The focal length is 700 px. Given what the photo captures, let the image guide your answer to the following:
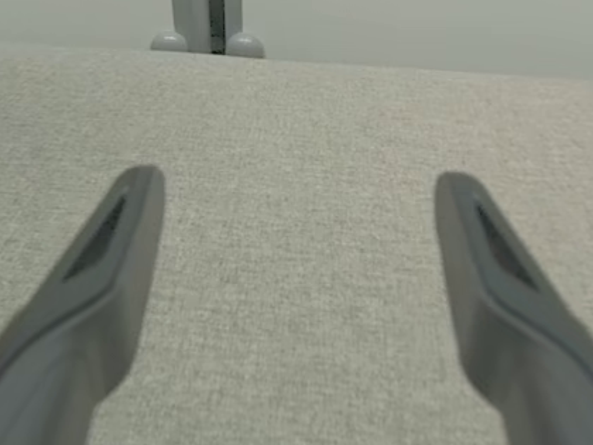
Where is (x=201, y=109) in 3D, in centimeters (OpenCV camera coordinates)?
(-4.7, -5.6, 33.8)

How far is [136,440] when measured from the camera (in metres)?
0.192

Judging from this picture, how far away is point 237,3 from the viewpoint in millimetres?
672

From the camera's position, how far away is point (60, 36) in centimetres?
70.2

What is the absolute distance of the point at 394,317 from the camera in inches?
8.93

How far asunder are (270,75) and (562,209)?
0.173 meters

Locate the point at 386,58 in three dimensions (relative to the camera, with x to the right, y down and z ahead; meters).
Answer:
(0.091, -0.167, 0.690)

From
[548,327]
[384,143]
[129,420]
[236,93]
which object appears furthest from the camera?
[236,93]

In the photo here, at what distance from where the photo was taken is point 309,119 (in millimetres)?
330

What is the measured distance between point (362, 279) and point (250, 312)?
0.041 m

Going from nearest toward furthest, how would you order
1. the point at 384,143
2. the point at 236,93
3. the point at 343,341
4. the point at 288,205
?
the point at 343,341, the point at 288,205, the point at 384,143, the point at 236,93

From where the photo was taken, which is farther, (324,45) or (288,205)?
(324,45)

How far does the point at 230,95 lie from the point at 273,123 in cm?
3.8

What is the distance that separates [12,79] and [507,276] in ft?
1.117

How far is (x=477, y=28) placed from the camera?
661mm

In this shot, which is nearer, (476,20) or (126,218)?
(126,218)

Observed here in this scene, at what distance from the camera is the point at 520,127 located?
1.083 ft

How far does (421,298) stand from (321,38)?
0.501 meters

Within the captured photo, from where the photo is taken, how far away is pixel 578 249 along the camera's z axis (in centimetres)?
25.6

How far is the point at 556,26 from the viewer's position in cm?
65.0

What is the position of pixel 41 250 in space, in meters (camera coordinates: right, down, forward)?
(-0.090, 0.010, 0.248)

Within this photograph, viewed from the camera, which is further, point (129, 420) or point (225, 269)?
point (225, 269)

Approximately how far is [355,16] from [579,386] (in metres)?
0.636
